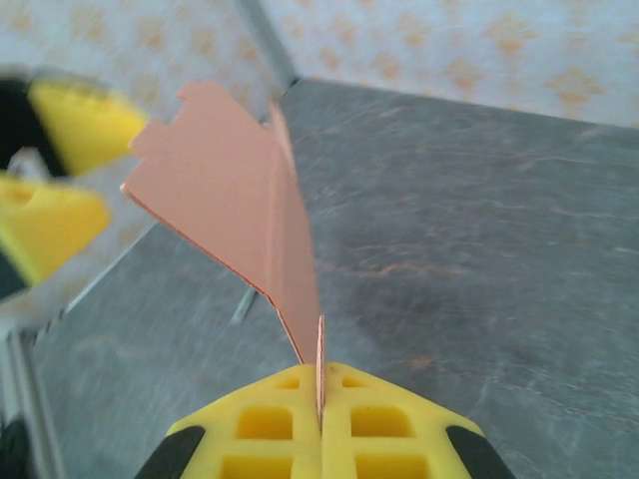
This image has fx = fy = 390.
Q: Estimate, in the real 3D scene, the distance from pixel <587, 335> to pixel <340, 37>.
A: 0.568 m
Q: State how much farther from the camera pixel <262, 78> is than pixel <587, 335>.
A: 0.506 m
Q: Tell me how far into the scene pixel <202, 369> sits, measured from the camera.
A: 0.473 m
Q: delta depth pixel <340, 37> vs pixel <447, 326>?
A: 0.276 m
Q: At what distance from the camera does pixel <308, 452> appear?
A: 0.058 m
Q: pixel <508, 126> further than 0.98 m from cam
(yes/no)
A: no
